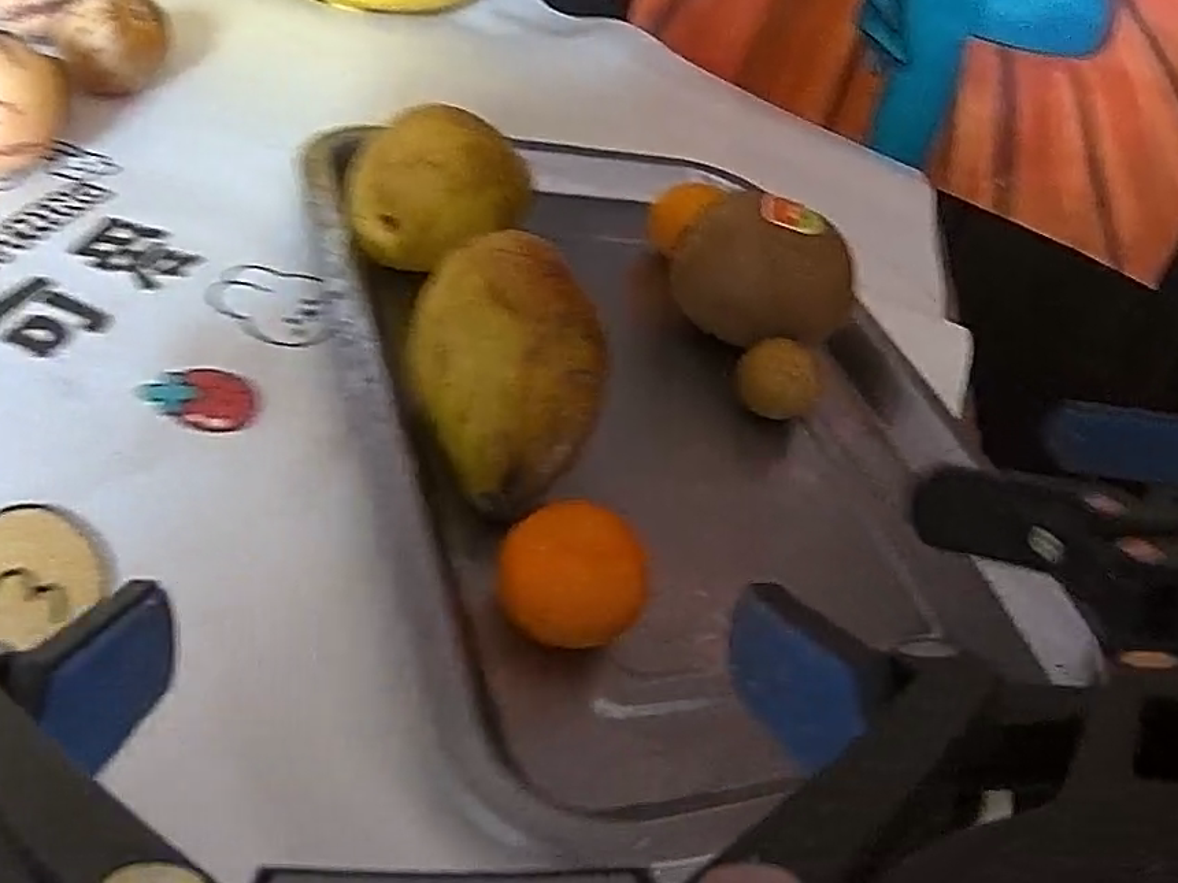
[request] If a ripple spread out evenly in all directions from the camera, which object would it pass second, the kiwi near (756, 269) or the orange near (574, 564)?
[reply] the kiwi
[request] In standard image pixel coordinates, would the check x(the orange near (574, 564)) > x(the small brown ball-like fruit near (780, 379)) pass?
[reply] no
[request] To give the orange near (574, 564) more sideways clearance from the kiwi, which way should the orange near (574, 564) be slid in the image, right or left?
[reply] left
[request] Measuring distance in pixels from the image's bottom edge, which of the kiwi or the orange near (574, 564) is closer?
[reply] the orange
